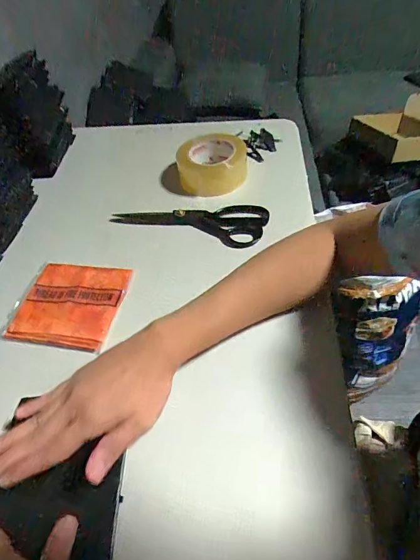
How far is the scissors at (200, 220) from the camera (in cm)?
55.7
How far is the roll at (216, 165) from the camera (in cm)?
61.2
